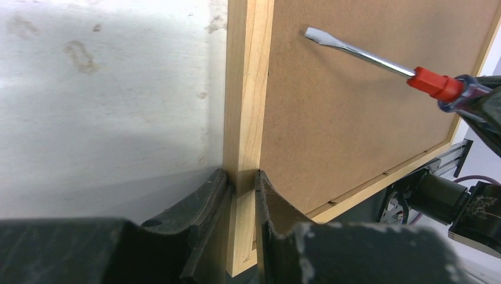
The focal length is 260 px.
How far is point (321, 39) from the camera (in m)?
0.144
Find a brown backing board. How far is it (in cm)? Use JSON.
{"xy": [350, 122], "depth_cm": 20.4}
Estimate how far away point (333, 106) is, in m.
0.181
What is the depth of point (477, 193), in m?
0.336
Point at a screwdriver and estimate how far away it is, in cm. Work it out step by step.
Location: (456, 91)
Opposite edges: (306, 31), (474, 100)
Size in the image = √((474 - 306)² + (100 - 31)²) = 182 px
Physical size ≈ 9.3 cm
Depth = focal length × physical size / size in the image = 260 × 9.3 / 182 = 13.3 cm
